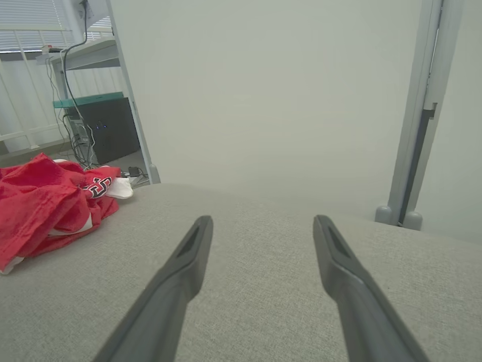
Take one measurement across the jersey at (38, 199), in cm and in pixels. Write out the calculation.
Actual span ≈ 14.0 cm
Edge pixels: (21, 164), (61, 247)
Span in pixels = √((61 - 21)² + (247 - 164)²) = 92 px
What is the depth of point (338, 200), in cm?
74.0
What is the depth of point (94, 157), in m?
1.997
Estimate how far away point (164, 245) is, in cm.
35.3
